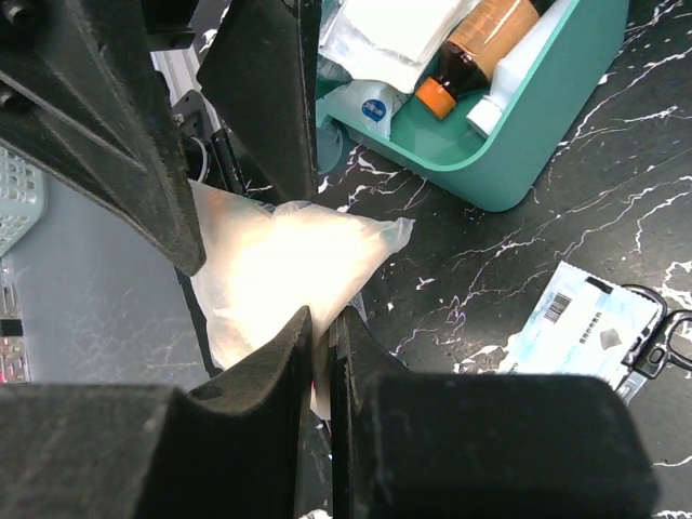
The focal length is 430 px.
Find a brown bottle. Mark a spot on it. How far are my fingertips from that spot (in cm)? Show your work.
Where the fingertips would meet: at (323, 311), depth ≈ 14.9 cm
Brown bottle: at (483, 38), depth ≈ 28.1 cm
Ahead = object depth − fingertip depth = 28.1 − 14.9 = 13.2 cm
Right of the fingertips ≈ 10.0 cm
Down from the fingertips ≈ -16.7 cm
Total distance = √(ahead² + right² + down²) = √(13.2² + 10.0² + (-16.7)²) = 23.5 cm
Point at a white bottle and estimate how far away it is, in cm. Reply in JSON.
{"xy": [515, 65], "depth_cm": 26.9}
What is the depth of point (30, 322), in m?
0.661
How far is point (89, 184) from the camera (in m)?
0.133
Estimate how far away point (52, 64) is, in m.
0.116
